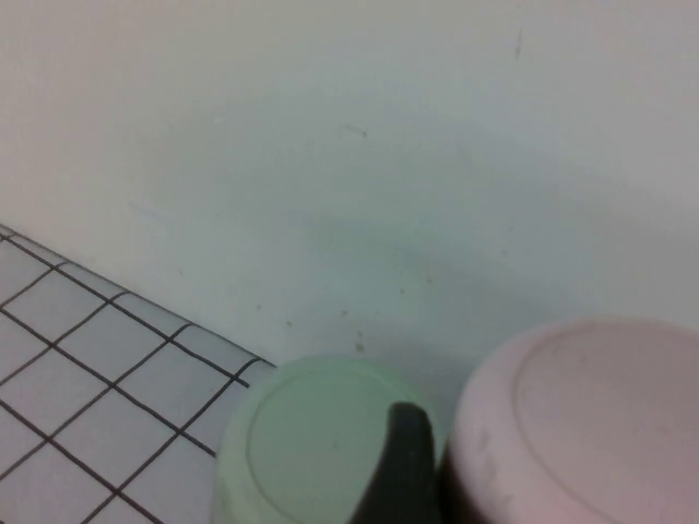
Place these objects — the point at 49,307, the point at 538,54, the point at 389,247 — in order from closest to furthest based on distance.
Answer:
the point at 538,54 < the point at 389,247 < the point at 49,307

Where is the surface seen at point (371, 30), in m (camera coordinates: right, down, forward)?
(0.010, -0.075, 0.207)

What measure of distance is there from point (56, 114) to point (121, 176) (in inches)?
1.73

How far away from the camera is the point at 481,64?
193 millimetres

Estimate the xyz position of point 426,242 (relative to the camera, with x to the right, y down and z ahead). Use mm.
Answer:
(31, -10, 242)

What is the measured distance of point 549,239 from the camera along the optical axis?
0.695 ft

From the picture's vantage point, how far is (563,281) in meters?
0.217

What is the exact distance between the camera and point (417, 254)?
0.247 metres

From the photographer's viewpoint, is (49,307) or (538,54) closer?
(538,54)

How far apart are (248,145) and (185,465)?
0.141 metres

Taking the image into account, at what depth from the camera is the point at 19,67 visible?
1.048ft

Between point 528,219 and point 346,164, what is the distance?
0.069 m

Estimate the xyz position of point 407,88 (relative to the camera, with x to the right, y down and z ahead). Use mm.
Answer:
(21, -58, 211)

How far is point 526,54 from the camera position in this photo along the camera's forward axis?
0.606ft

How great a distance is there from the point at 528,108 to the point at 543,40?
20 millimetres

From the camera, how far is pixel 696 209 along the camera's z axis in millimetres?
181

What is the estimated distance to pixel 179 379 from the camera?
32.9 centimetres

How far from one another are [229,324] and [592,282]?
192mm

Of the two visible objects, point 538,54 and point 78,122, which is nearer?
point 538,54

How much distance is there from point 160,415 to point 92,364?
5.3 centimetres

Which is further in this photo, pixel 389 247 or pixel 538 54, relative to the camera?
pixel 389 247

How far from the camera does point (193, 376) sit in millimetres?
333

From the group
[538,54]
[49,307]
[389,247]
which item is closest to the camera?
[538,54]
